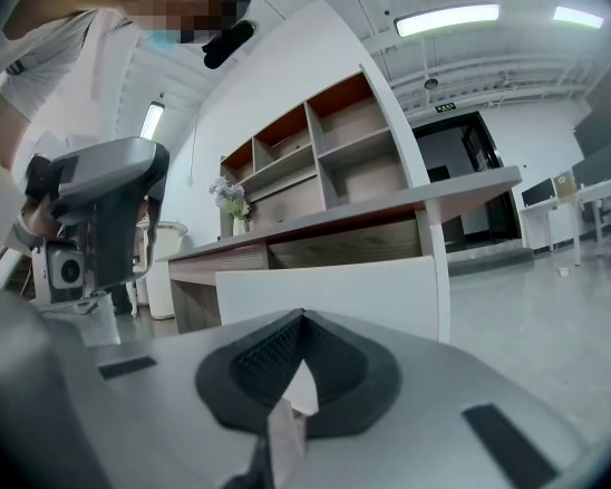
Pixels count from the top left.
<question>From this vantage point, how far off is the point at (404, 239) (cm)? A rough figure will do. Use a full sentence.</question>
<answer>The distance between the lens and the point at (404, 239) is 16 centimeters.</answer>
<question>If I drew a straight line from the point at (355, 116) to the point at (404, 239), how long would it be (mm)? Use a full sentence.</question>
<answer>From the point at (355, 116) to the point at (404, 239) it is 652 millimeters.</answer>
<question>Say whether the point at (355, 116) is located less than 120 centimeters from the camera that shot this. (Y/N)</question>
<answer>Y</answer>
